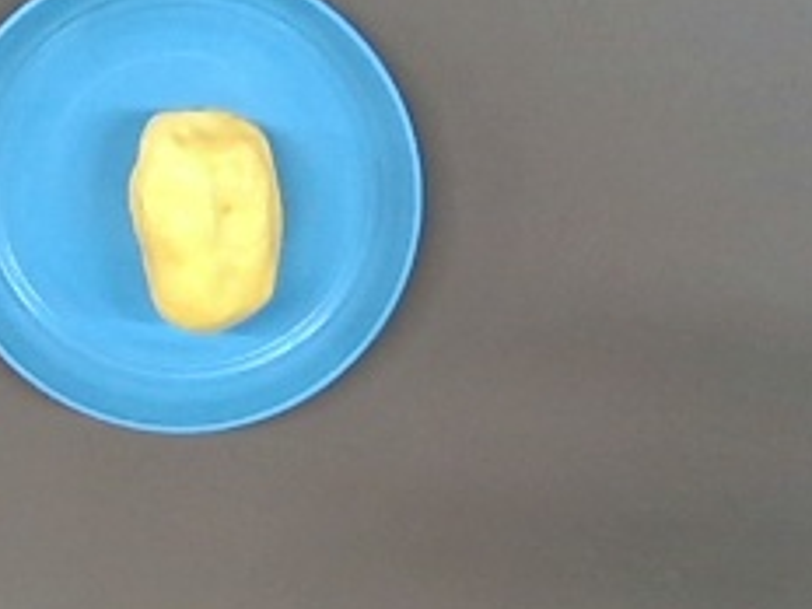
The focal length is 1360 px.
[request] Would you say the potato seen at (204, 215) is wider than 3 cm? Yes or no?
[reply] Yes.
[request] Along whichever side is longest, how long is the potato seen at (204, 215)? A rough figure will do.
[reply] 9 cm.
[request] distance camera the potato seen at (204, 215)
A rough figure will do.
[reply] 53 cm.
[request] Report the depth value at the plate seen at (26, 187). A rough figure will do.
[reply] 57 cm.
